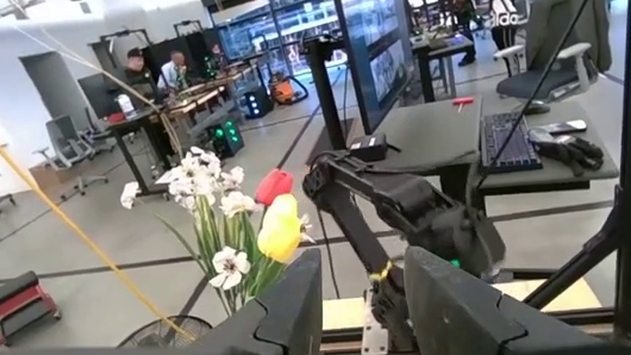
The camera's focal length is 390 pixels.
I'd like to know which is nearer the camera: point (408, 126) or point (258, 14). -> Point (408, 126)
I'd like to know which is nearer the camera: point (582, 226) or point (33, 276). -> Point (582, 226)
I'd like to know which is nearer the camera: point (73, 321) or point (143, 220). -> Point (73, 321)
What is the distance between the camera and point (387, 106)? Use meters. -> 1.22 metres
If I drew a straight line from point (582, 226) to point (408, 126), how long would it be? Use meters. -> 1.46 metres
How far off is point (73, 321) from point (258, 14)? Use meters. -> 4.44 metres
